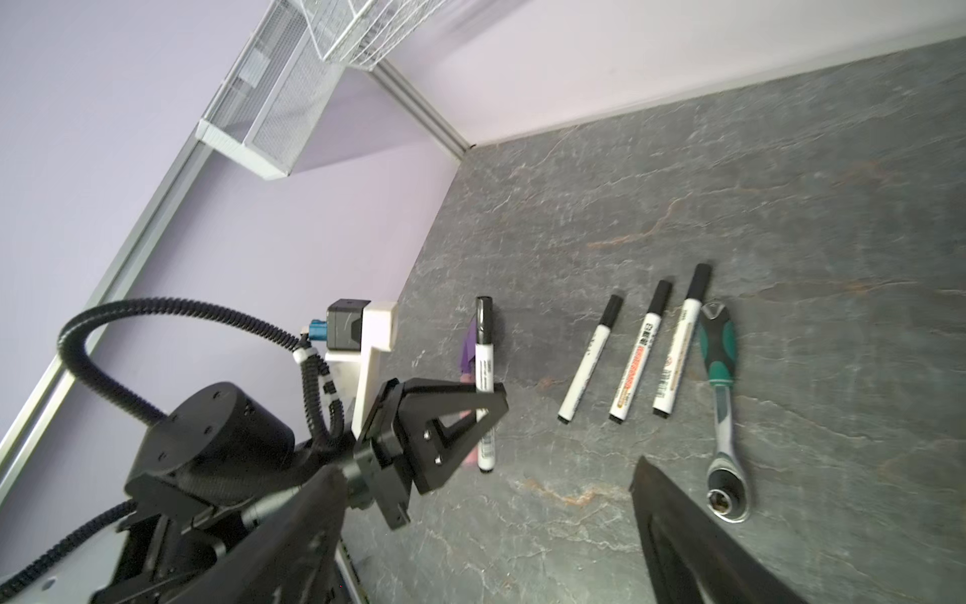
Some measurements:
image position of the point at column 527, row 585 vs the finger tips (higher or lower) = lower
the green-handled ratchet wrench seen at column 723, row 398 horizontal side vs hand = right
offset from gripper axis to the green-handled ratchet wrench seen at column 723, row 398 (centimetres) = right 18.7 and down 10.1
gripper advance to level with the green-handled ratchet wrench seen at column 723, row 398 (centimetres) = 14.4
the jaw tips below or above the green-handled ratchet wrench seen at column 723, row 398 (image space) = below
